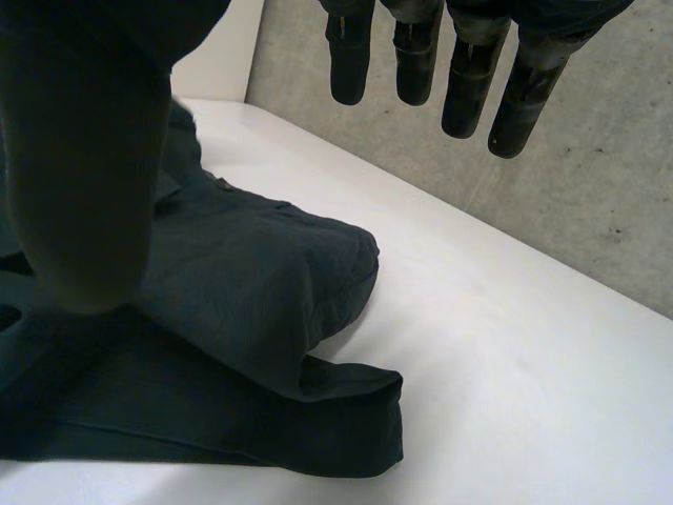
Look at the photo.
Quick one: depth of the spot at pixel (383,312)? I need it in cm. 38.6 centimetres.
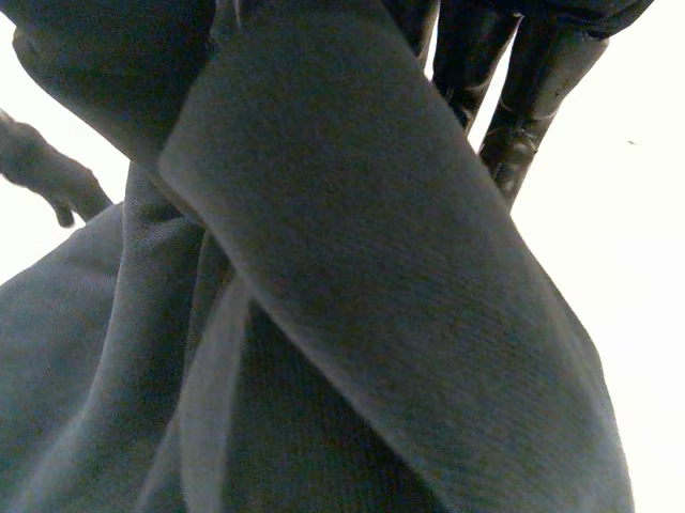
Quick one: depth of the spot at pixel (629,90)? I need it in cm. 51.5 centimetres.
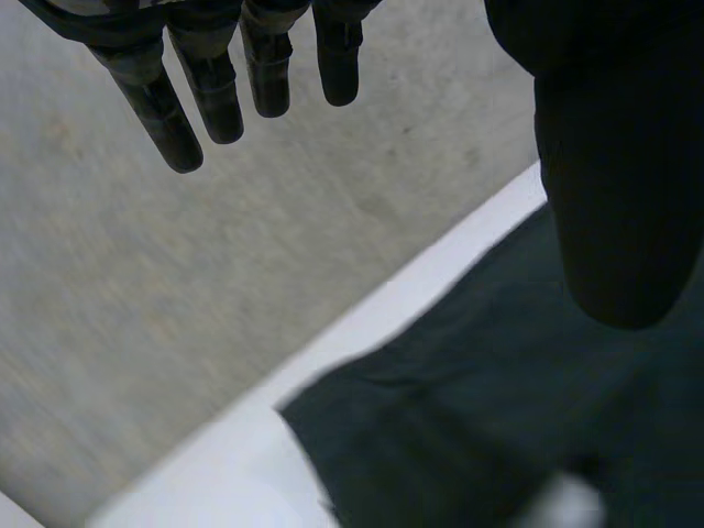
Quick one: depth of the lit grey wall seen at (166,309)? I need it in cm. 57.1 centimetres.
